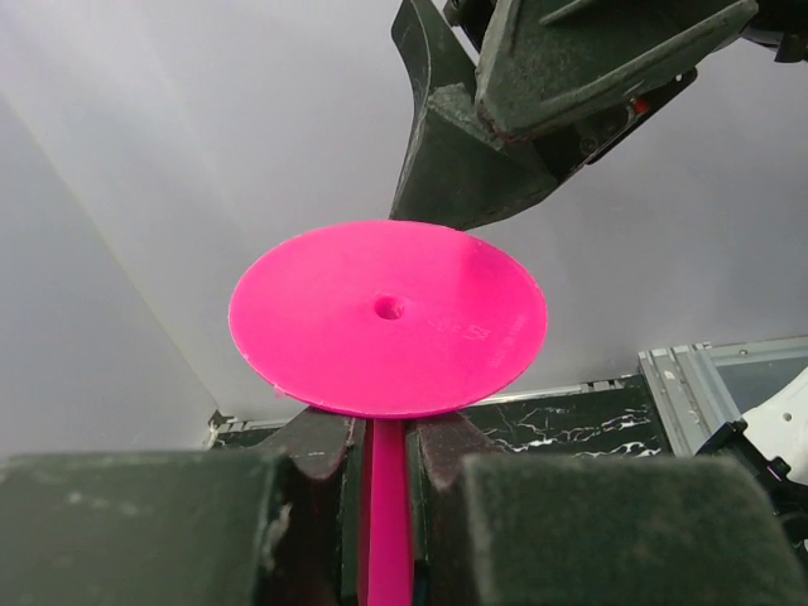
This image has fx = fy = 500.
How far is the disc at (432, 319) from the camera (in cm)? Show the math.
Actual size ≈ 6.9 cm
Opposite edges: (230, 319), (546, 319)
Apparent size = 546 − 230 = 316 px
Distance from the camera = focal length × actual size / apparent size = 500 × 6.9 / 316 = 10.9 cm
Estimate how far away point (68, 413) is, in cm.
66.2
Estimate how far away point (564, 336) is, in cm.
72.0
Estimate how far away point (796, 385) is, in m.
0.40
